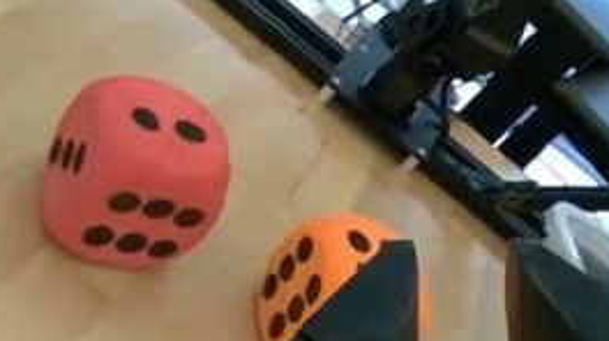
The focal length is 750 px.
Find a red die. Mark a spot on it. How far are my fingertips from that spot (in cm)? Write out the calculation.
Where the fingertips would meet: pixel (452, 276), depth ≈ 11.0 cm
Red die: pixel (137, 173), depth ≈ 41.5 cm
Ahead = object depth - fingertip depth = 41.5 - 11.0 = 30.5 cm
Right of the fingertips ≈ -14.7 cm
Down from the fingertips ≈ -0.3 cm
Straight-line distance = √(ahead² + right² + down²) = √(30.5² + (-14.7)² + (-0.3)²) = 33.9 cm
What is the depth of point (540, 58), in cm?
138.9
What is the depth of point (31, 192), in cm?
46.4
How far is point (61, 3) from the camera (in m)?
0.624
